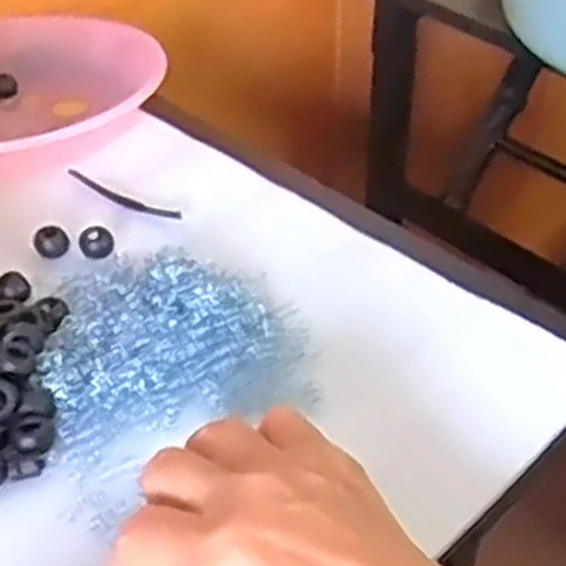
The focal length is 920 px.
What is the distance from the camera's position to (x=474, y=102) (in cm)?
118.6

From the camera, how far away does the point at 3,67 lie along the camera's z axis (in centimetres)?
64.5

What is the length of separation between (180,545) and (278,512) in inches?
1.30

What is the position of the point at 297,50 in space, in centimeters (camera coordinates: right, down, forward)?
(1.6, -22.3, 91.8)

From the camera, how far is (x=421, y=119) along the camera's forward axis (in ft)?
4.08

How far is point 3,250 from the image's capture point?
1.657 ft

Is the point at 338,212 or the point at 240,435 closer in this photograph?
the point at 240,435

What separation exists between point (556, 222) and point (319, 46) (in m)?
0.29

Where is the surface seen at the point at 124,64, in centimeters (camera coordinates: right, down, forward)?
(-10.0, -13.9, 62.0)

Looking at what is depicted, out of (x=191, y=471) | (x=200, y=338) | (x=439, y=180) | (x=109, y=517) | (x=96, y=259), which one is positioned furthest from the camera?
(x=439, y=180)

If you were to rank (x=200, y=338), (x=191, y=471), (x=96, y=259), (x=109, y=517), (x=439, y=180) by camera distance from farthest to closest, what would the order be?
(x=439, y=180)
(x=96, y=259)
(x=200, y=338)
(x=109, y=517)
(x=191, y=471)

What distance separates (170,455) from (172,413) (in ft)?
0.28

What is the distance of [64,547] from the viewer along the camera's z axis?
0.36 meters

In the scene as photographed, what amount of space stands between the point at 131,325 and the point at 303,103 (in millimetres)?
553

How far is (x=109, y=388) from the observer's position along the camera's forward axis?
1.387 feet

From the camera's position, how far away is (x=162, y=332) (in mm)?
440

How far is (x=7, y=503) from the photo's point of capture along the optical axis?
38.2 centimetres

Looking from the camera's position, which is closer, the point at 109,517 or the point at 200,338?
the point at 109,517

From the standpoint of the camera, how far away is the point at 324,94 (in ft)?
3.15

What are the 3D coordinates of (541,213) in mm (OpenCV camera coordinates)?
(244, -65, 858)

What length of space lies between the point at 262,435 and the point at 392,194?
24.58 inches

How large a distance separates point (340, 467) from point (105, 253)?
235 millimetres

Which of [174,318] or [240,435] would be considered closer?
[240,435]
